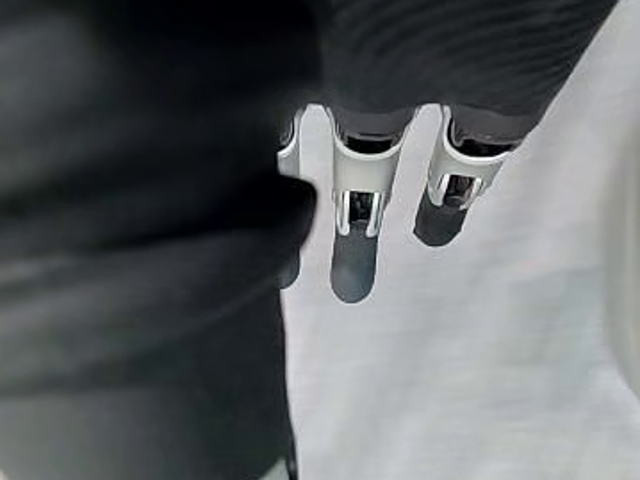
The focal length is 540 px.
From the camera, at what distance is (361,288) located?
0.182 metres

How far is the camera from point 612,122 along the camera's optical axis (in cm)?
50.7

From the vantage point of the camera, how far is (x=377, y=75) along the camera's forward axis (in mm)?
92

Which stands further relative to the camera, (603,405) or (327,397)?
(327,397)

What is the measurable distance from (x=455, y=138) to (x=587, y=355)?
1.402 feet

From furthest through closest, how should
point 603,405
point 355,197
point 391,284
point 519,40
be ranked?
point 391,284 → point 603,405 → point 355,197 → point 519,40

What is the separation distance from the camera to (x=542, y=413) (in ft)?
1.611

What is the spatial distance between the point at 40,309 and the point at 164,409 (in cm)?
1.6

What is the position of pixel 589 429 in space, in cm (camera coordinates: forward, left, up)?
(47.2, -24.7, -17.3)

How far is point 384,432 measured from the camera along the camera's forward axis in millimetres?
555

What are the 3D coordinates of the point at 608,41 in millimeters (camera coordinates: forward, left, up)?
(522, -266, 180)

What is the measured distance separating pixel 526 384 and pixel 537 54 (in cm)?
47.1

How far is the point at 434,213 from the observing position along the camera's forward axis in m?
0.176

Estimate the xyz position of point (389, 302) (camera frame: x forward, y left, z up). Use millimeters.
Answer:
(577, -76, -69)

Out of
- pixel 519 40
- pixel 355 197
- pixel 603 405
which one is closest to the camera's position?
pixel 519 40

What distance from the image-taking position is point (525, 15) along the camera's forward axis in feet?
0.273

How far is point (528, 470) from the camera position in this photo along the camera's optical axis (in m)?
0.488

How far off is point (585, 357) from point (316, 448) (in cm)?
30.0

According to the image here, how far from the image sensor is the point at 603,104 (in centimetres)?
51.4

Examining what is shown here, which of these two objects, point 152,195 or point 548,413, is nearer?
point 152,195

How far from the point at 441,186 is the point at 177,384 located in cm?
12.1

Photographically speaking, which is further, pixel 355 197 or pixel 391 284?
pixel 391 284

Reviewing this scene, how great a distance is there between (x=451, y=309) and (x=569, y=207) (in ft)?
0.476
